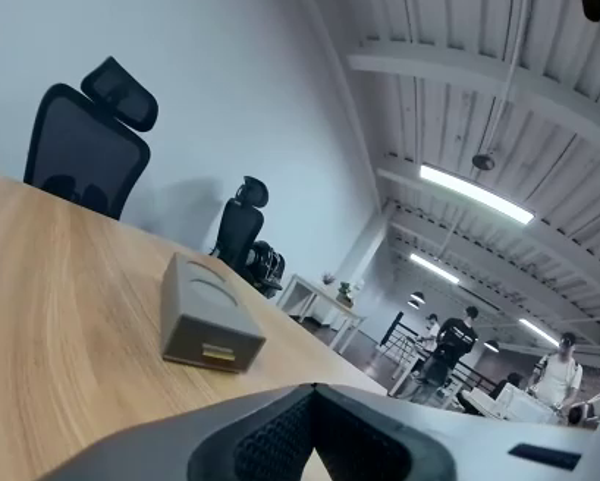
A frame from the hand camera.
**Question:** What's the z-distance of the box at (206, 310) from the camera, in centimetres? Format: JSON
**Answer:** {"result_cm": 25.0}

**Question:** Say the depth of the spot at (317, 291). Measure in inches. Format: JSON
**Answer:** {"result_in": 104.7}

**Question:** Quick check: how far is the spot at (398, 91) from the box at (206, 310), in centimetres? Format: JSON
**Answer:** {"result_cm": 283.1}

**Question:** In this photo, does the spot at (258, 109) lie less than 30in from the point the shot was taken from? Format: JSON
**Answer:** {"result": false}

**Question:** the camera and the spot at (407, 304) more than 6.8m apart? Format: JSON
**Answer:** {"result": false}

